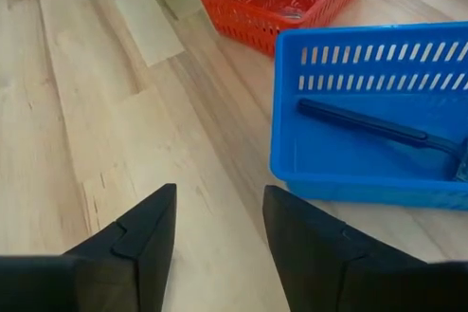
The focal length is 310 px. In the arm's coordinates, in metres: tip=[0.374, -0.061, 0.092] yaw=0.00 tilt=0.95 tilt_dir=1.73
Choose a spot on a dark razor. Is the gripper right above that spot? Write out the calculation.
Dark razor: pixel (389, 133)
Spot straight below the gripper: (248, 259)
Gap right in the image ≈ 0.102 m
Gap up in the image ≈ 0.073 m
Image right, in the arm's axes = (cos(yaw), sin(yaw)) = (cos(0.00), sin(0.00)) = (1.000, 0.000)
Image up, in the arm's axes = (-sin(yaw), cos(yaw)) = (0.000, 1.000)
Move = gap right * image right + gap up * image up = 0.102 * (1.000, 0.000) + 0.073 * (0.000, 1.000) = (0.102, 0.073) m
Target = tip + move = (0.374, -0.061) + (0.102, 0.073) = (0.476, 0.012) m
Distance to move = sqrt(0.102^2 + 0.073^2) = 0.125 m
Lined up (within 0.02 m)? 0.125 >= 0.02, so no
